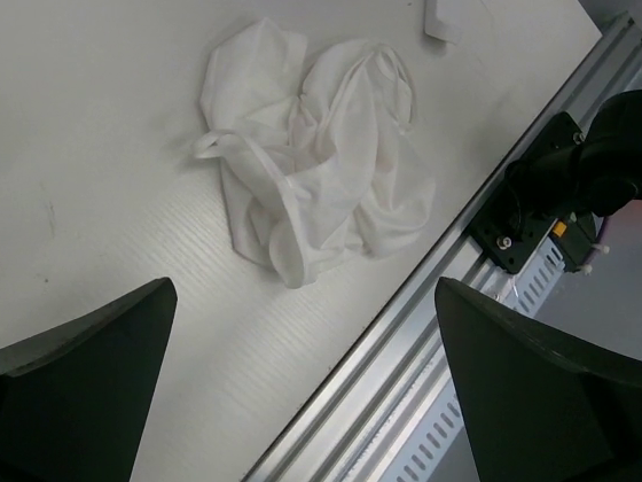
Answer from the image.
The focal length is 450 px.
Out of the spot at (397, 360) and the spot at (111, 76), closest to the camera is the spot at (111, 76).
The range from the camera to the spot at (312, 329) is 370 mm.
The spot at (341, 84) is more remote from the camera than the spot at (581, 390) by 319 mm.
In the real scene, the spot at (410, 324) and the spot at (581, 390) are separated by 339 mm, point to point.
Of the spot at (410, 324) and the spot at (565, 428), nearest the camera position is the spot at (565, 428).
